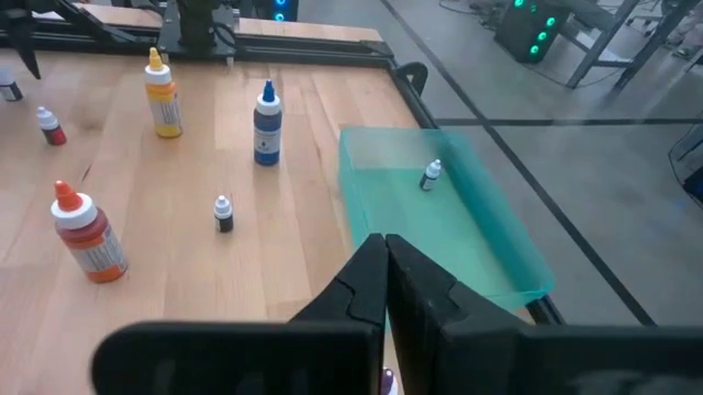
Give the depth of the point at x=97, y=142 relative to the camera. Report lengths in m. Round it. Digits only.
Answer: 0.5
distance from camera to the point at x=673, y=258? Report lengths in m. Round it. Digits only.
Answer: 1.8
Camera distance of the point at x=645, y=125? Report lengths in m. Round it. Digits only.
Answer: 2.9
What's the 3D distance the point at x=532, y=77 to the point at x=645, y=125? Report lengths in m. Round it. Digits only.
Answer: 1.0
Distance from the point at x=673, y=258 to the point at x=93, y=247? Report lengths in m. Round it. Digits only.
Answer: 2.5
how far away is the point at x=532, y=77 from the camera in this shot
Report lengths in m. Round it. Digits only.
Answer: 3.1
